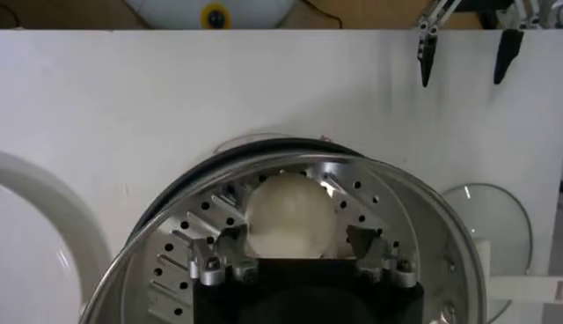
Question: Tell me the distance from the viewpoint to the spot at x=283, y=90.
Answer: The depth is 38.1 centimeters.

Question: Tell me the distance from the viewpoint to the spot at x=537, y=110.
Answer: The depth is 48.1 centimeters.

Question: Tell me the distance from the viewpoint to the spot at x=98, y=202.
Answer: The depth is 35.4 centimeters.

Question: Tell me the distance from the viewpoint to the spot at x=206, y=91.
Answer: The depth is 36.0 centimeters.

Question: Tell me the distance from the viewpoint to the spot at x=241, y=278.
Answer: The depth is 14.2 centimeters.

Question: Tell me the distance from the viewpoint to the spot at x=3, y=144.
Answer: The depth is 32.1 centimeters.

